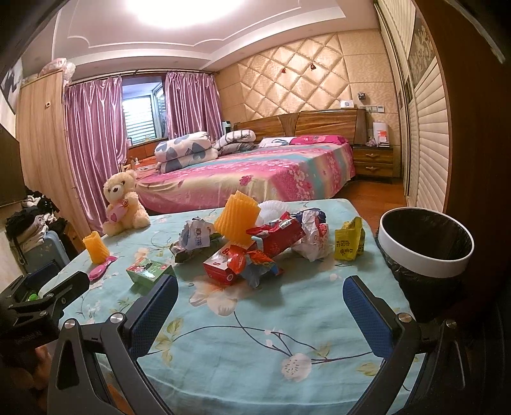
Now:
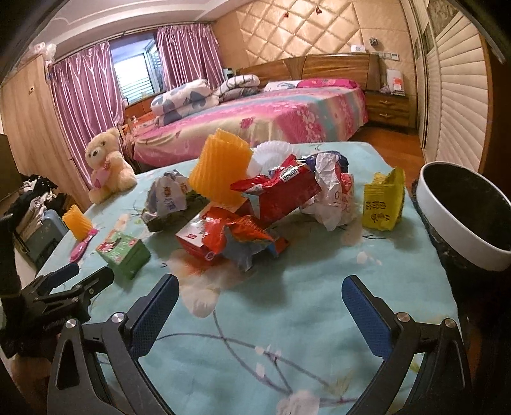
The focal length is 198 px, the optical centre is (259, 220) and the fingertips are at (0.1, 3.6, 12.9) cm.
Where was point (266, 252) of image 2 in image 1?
[269, 273]
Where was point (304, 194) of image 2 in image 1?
[294, 237]
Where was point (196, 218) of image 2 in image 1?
[218, 253]
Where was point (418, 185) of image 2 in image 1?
[379, 228]
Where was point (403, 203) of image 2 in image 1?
[362, 241]
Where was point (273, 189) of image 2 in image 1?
[274, 234]
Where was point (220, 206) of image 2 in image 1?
[237, 244]
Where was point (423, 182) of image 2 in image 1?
[381, 224]
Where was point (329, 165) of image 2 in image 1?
[310, 218]
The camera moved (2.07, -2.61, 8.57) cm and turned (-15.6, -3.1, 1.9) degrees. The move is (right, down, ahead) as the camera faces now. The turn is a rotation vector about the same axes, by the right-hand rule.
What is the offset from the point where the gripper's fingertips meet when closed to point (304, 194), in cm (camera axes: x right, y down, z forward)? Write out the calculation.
In image 1: (294, 237)
Lens distortion: too large to triangulate
Estimated depth ≈ 16.0 cm
Right of the camera = (x - centre x) × depth / focal length = (304 - 259) × 16.0 / 198 = 3.6 cm
Down from the camera = (y - centre y) × depth / focal length = (194 - 220) × 16.0 / 198 = -2.1 cm
Offset = (right, down, depth) - fingertips = (3.6, -2.1, 16.0) - (0.1, 3.6, 12.9) = (3.5, -5.7, 3.1) cm
Is that point where the fingertips would close? no
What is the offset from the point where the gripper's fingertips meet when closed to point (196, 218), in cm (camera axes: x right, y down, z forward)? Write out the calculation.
In image 1: (218, 253)
Lens distortion: small
Corrected for the turn = (218, 253) rotated by (15.6, 3.1, -1.9) degrees = (230, 200)
Shift in x = 230 - 196 = 34 px
Pixels from centre = 230 - 259 = -29 px
Depth = (focal length × move right - pixels from centre × move ahead) / shift = (198 × 2.07 - (-29) × 8.57) / 34 = (409.86 - (-248.53)) / 34 = 658.39 / 34 = 19.4 cm
Right of the camera ≈ -6.4 cm
Down from the camera ≈ -0.2 cm
Offset = (right, down, depth) - fingertips = (-6.4, -0.2, 19.4) - (0.1, 3.6, 12.9) = (-6.5, -3.8, 6.5) cm
Is that point where the fingertips would close? no
